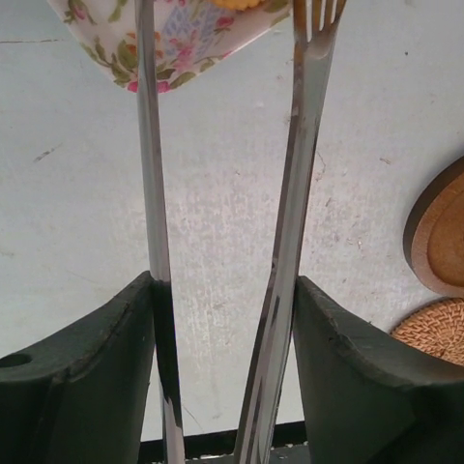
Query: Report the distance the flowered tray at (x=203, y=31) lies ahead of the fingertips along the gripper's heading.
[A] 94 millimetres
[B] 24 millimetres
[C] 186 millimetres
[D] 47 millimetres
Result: A
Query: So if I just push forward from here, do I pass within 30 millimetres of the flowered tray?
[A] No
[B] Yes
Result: A
